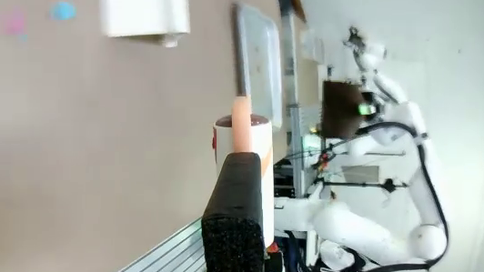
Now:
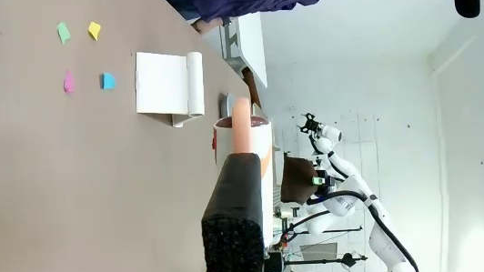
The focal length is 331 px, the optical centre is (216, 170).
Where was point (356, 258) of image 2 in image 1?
[397, 185]
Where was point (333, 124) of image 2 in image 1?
[379, 40]
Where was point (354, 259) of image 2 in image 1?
[395, 186]
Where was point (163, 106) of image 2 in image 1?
[140, 27]
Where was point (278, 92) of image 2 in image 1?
[324, 4]
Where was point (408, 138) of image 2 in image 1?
[459, 63]
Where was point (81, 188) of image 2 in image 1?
[33, 131]
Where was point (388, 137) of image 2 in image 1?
[437, 60]
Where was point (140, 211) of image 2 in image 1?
[116, 145]
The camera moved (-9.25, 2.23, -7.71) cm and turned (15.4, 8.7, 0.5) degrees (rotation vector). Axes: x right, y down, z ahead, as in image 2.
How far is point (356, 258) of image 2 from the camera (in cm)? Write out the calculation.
Same point in image 1: (397, 185)
Lens distortion: too large to triangulate
Depth ≈ 248.2 cm
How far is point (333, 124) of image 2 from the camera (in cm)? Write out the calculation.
Same point in image 1: (379, 40)
Lens distortion: too large to triangulate
Depth ≈ 392.4 cm
